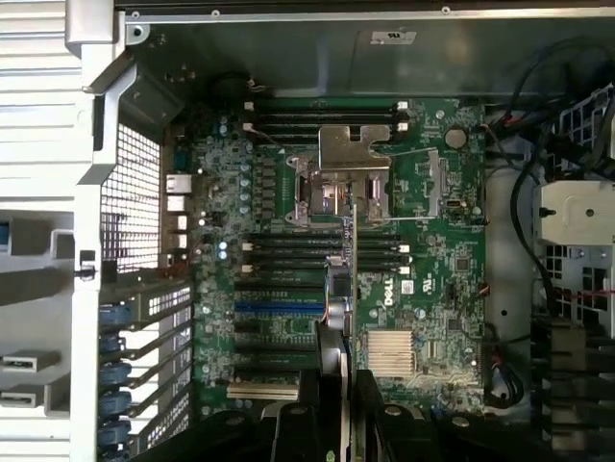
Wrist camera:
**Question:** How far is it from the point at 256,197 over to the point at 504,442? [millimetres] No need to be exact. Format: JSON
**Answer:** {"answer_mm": 318}

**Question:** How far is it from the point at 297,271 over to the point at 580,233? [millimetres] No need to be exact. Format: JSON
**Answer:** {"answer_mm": 236}

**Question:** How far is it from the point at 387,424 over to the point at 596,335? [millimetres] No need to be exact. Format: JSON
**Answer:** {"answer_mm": 286}

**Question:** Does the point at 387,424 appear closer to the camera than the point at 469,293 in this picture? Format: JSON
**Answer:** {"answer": true}

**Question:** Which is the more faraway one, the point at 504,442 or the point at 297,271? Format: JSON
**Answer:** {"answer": "point at 297,271"}

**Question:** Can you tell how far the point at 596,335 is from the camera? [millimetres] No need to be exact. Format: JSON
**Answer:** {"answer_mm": 289}

